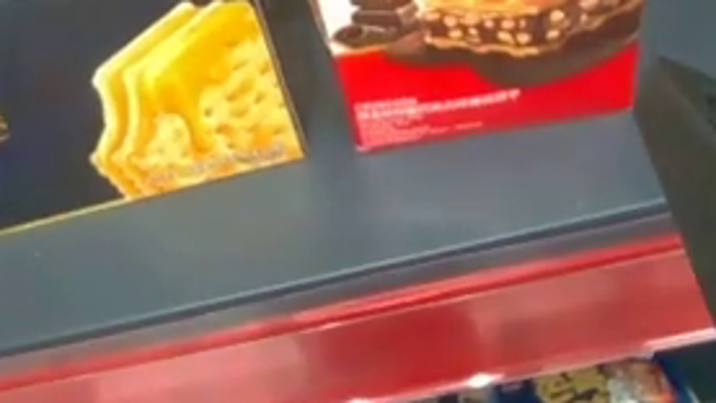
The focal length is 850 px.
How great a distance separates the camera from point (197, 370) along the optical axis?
289mm

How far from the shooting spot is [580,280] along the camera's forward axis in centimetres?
28.7

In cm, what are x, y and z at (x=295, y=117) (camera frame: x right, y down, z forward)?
(-2.2, -3.0, 30.2)

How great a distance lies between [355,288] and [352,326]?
1.4 centimetres

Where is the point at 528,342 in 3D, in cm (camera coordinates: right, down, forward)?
(5.4, 4.5, 29.6)

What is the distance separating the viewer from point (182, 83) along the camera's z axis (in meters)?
0.277

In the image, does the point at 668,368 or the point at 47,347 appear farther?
the point at 668,368

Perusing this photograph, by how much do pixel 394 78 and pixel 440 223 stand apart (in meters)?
0.051

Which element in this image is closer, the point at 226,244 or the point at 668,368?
the point at 226,244

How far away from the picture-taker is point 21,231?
321mm

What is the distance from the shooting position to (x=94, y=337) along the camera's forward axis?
0.946ft

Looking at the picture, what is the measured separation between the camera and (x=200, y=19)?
0.258 metres

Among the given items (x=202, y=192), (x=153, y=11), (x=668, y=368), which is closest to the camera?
(x=153, y=11)

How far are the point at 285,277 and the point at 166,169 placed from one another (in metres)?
0.061

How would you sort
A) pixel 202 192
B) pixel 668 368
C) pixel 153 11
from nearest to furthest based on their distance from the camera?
pixel 153 11, pixel 202 192, pixel 668 368

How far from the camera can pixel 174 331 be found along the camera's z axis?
0.284m

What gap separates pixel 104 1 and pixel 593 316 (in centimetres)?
18.3

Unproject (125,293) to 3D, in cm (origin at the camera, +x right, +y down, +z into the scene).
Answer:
(-8.1, 3.2, 29.6)

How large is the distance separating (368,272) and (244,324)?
0.044 metres

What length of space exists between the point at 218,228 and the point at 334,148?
0.052 metres

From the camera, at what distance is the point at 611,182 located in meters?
0.297

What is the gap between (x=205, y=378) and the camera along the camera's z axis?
29.1 cm
